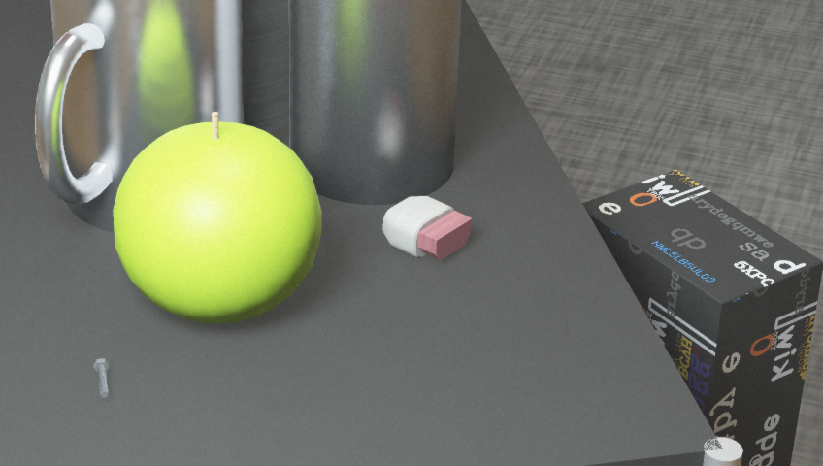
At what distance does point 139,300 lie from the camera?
751 mm

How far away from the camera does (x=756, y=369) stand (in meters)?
0.872

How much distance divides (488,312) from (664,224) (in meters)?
0.164

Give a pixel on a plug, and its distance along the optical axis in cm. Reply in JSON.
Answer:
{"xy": [426, 227], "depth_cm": 77.6}

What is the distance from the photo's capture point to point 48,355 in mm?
718

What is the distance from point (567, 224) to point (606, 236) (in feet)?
0.278

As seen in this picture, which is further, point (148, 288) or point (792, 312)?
point (792, 312)

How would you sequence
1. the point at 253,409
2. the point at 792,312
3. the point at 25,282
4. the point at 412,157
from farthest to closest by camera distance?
the point at 792,312 > the point at 412,157 > the point at 25,282 > the point at 253,409

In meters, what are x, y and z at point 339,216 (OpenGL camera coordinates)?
(-0.030, 0.007, -0.808)

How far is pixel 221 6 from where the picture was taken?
756 mm

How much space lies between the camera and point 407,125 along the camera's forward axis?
0.800m

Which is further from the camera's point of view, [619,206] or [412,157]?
[619,206]

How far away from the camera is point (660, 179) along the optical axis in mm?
922

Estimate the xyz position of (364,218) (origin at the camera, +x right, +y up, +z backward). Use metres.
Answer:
(-0.019, 0.006, -0.807)

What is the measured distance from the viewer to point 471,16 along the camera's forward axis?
974mm

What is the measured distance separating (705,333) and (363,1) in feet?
0.702

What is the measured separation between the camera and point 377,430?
686 mm

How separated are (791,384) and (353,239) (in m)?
0.230
